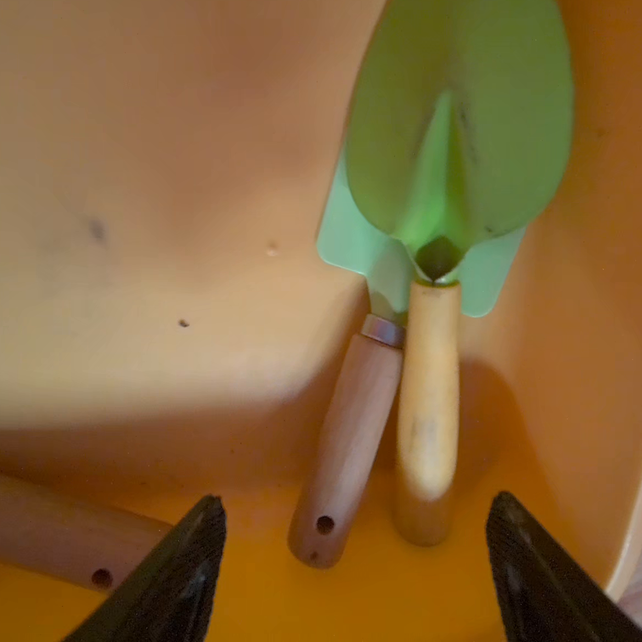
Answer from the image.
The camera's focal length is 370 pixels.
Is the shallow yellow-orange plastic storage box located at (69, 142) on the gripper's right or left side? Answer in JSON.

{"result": "left"}

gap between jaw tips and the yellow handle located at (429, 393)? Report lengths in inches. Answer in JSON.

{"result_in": 2.0}

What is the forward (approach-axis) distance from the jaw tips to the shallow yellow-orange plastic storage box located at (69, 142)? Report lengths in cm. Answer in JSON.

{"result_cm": 6.6}

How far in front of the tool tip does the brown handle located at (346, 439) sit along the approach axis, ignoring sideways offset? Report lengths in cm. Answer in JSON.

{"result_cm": 4.1}

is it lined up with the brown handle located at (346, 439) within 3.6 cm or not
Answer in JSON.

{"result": true}

